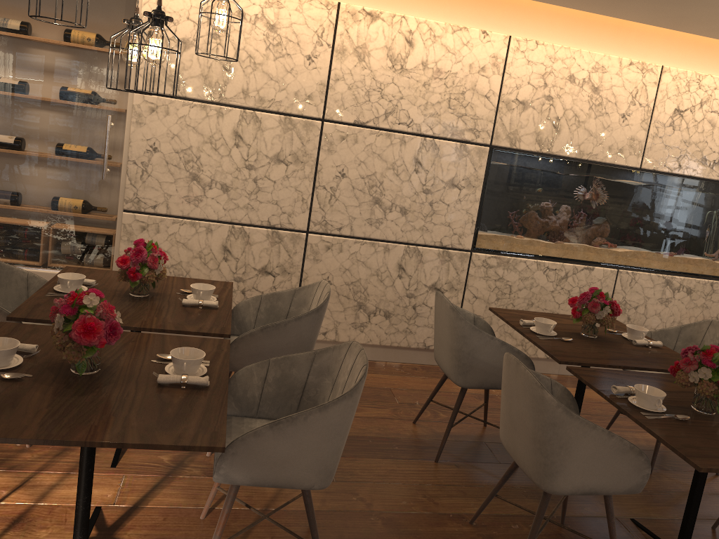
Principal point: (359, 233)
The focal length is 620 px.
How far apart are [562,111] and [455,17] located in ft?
3.46

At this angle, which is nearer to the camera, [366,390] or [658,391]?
[658,391]

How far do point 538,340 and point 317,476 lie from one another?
165 cm

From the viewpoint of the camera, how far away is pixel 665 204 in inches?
193

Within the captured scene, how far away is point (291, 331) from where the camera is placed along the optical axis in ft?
9.83

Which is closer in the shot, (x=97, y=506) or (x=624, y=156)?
(x=97, y=506)

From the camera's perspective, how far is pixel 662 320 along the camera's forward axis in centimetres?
508

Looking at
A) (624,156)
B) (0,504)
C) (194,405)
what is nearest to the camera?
(194,405)

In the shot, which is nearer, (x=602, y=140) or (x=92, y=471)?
(x=92, y=471)

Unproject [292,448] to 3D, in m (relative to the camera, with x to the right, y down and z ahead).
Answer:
(-0.22, 0.72, 2.07)

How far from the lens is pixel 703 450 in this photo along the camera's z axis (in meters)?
2.25

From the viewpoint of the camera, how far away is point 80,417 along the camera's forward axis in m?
1.82

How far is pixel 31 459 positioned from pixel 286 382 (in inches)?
50.6

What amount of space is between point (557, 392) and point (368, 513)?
101 centimetres

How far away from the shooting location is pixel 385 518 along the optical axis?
9.06 feet

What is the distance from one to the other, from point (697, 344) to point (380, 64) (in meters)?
2.75

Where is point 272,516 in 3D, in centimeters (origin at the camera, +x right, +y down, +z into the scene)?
(-37, 121, 266)

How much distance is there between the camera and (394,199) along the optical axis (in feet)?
14.7

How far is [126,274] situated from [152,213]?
1293 mm

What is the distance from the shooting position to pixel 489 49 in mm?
4410

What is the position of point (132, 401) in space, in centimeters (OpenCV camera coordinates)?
(-72, 53, 196)

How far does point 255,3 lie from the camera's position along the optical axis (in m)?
4.07

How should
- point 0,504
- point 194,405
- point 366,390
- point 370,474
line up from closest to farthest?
point 194,405
point 0,504
point 370,474
point 366,390
